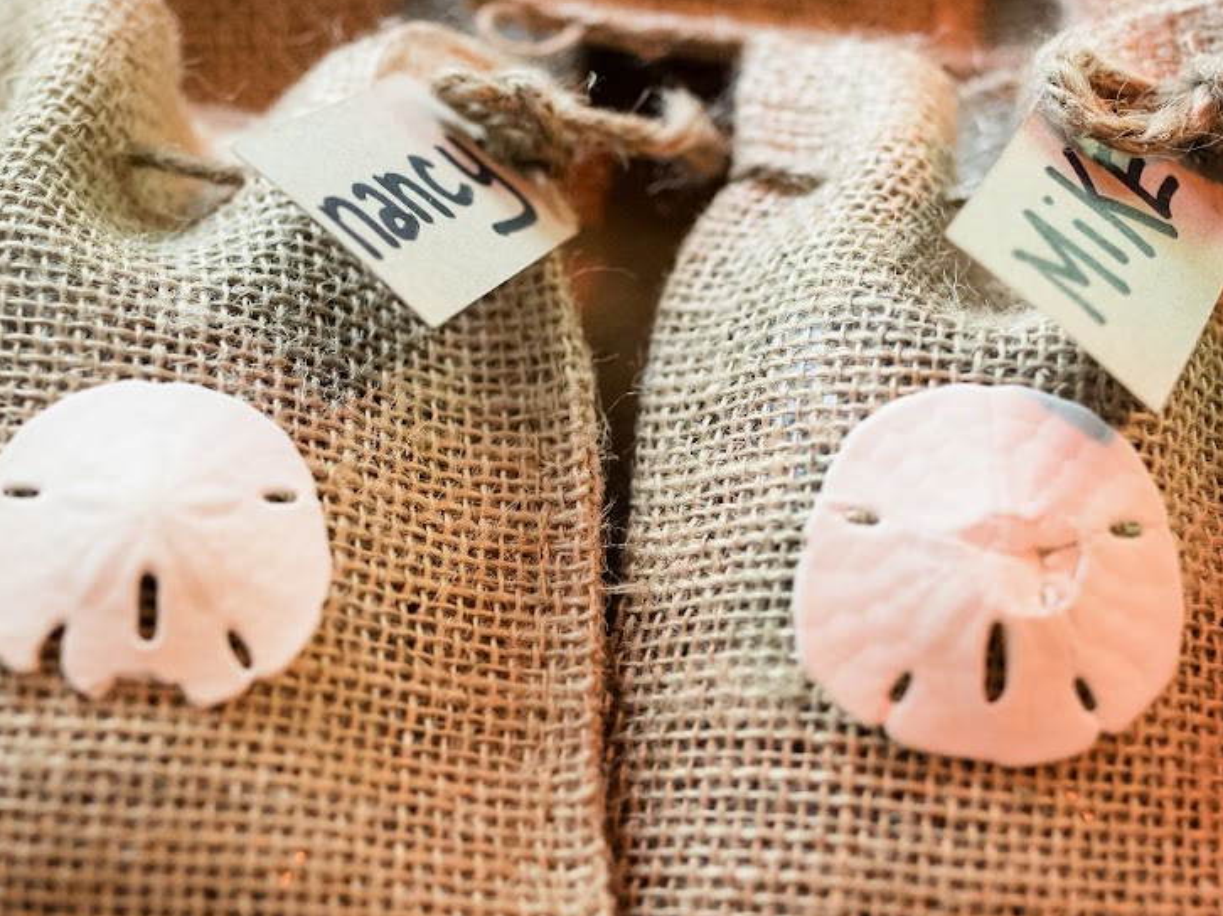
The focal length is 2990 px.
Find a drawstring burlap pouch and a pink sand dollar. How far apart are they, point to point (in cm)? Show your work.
Drawstring burlap pouch: at (162, 827), depth ≈ 29.4 cm
Pink sand dollar: at (991, 578), depth ≈ 30.1 cm
Gap across the image ≈ 8.6 cm
Depth gap = 30.1 - 29.4 = 0.7 cm
Distance = sqrt(gap across the image^2 + depth gap^2) = sqrt(8.6^2 + 0.7^2) = 8.6 cm
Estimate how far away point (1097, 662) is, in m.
0.305
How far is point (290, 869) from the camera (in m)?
0.297
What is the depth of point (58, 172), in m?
0.322
